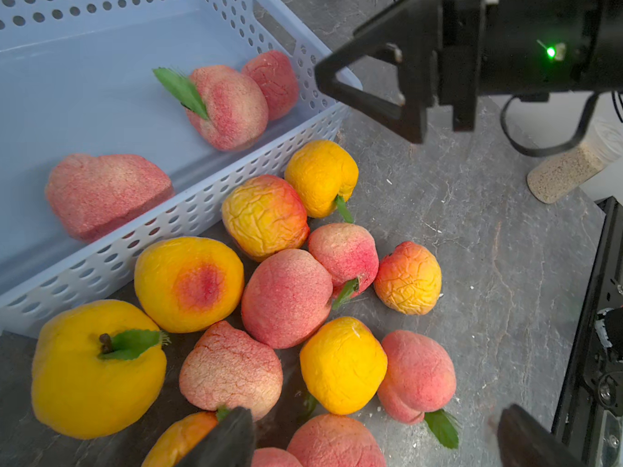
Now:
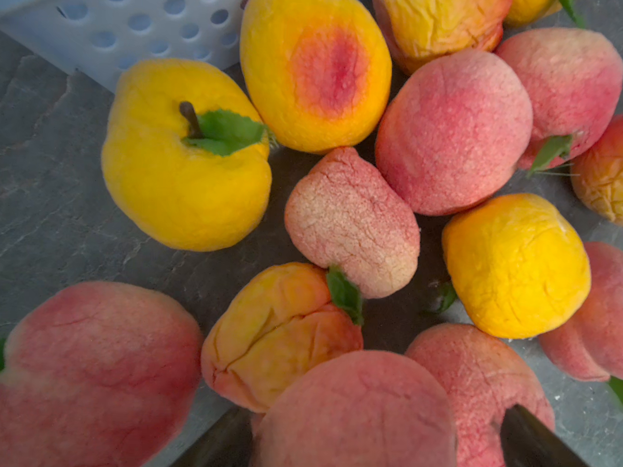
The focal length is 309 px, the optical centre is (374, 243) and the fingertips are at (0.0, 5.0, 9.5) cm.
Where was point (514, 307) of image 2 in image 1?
[342, 391]
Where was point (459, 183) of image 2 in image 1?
[294, 326]
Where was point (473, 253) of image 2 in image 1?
[311, 365]
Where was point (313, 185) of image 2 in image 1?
[198, 356]
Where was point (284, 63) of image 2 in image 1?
[169, 290]
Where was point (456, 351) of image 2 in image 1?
[313, 432]
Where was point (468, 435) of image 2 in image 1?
out of view
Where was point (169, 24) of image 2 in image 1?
[80, 282]
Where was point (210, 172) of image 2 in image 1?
[122, 372]
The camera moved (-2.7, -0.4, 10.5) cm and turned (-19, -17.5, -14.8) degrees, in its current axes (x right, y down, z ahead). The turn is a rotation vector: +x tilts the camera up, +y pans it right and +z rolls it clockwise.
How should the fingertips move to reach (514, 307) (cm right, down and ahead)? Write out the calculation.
Match in image 1: (342, 391)
Lens distortion: small
With the camera's turn undone = (342, 391) rotated by (19, 17.5, 14.8) degrees = (415, 279)
Parallax in x = 415 - 514 = -99 px
Pixels from centre = 415 - 374 = 41 px
Depth = (focal length * move right - pixels from centre * move ahead) / parallax = (309 * (-2.7) - 41 * 10.5) / (-99) = (-834.3 - 430.5) / (-99) = -1264.8 / (-99) = 12.8 cm
Right of the camera = (x - centre x) * depth / focal length = (514 - 374) * 12.8 / 309 = 5.8 cm
Down from the camera = (y - centre y) * depth / focal length = (307 - 243) * 12.8 / 309 = 2.7 cm
Offset = (right, down, depth) - fingertips = (5.8, 2.7, 12.8) - (0.0, 5.0, 9.5) = (5.8, -2.3, 3.3) cm
Is that point where the fingertips would close? no
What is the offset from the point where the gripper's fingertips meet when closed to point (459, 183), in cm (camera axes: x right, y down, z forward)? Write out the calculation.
Match in image 1: (294, 326)
Lens distortion: small
With the camera's turn undone = (294, 326) rotated by (19, 17.5, 14.8) degrees = (386, 211)
Parallax in x = 386 - 459 = -73 px
Pixels from centre = 386 - 374 = 12 px
Depth = (focal length * move right - pixels from centre * move ahead) / parallax = (309 * (-2.7) - 12 * 10.5) / (-73) = (-834.3 - 126) / (-73) = -960.3 / (-73) = 13.2 cm
Right of the camera ~ 3.6 cm
Down from the camera ~ -2.4 cm
Offset = (right, down, depth) - fingertips = (3.6, -2.4, 13.2) - (0.0, 5.0, 9.5) = (3.6, -7.4, 3.7) cm
Is that point where the fingertips would close? no
